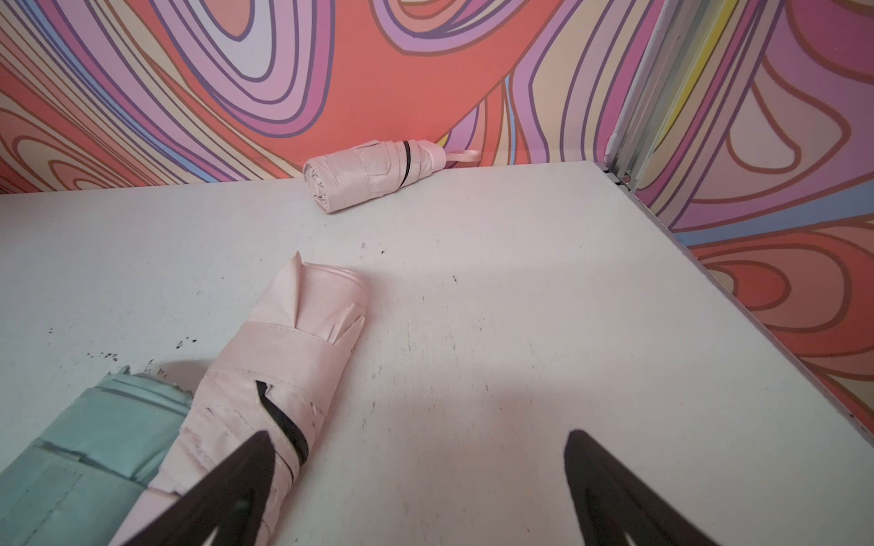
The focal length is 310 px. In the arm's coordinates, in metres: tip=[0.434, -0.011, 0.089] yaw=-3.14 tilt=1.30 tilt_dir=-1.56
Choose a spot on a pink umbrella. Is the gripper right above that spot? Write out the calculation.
Pink umbrella: pixel (350, 177)
Going straight down, the gripper lands at: (424, 514)
Error right in the image ~ -0.075 m
Error up in the image ~ 0.250 m
Image right, in the arm's axes = (cos(yaw), sin(yaw)) = (cos(-3.14), sin(-3.14)) = (-1.000, -0.002)
Image up, in the arm's axes = (-sin(yaw), cos(yaw)) = (0.002, -1.000)
Move = error right * image right + error up * image up = -0.075 * (-1.000, -0.002) + 0.250 * (0.002, -1.000) = (0.075, -0.250) m
Goal = tip + move = (0.434, -0.011) + (0.075, -0.250) = (0.509, -0.261) m
Length of the move = sqrt(0.075**2 + (-0.250)**2) = 0.261 m
Lined up (within 0.02 m)? 0.261 >= 0.02, so no
